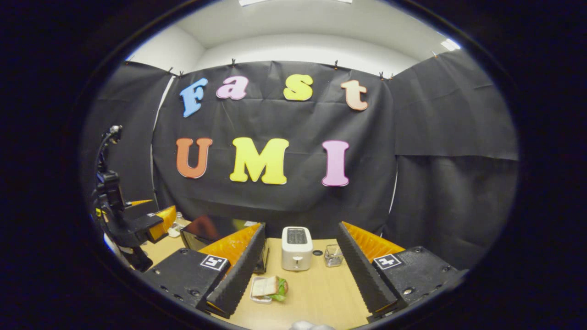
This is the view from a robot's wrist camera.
Check whether the distance from the camera to the white toaster at (296,248) exceeds 300 mm.
(a) Yes
(b) No
Answer:
(a) Yes
How far does pixel (326,214) lie from the point of view of this shot?
(a) 571 mm
(b) 860 mm
Answer:
(b) 860 mm
Depth reading at pixel (170,177)?
(a) 207 mm
(b) 811 mm
(c) 410 mm
Answer:
(b) 811 mm
Pixel (235,199): less than 470 mm from camera?
(a) No
(b) Yes
Answer:
(a) No
In this picture, how far from the camera is pixel (269,85)?
(a) 442 mm
(b) 235 mm
(c) 831 mm
(d) 1562 mm
Answer:
(c) 831 mm
How far is pixel (218,145) to the white toaster at (296,248)?
(a) 790 mm
(b) 1137 mm
Answer:
(a) 790 mm
